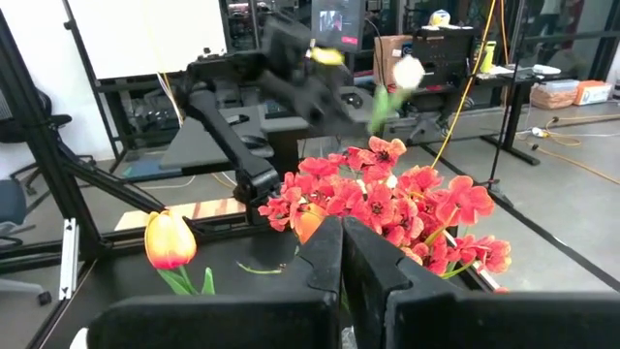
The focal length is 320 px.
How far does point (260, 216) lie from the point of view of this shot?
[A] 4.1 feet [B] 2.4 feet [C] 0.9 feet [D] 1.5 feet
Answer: B
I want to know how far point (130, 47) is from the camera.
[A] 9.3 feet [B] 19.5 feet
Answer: A
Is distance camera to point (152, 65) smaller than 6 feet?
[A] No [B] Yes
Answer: A
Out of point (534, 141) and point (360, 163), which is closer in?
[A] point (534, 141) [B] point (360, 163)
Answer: B
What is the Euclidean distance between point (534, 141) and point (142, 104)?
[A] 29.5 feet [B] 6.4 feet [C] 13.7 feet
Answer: C
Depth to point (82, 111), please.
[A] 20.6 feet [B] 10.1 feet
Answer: B
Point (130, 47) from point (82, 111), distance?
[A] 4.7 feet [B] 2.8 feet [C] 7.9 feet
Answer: B
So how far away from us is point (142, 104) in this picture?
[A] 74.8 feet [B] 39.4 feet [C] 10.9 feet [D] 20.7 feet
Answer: C
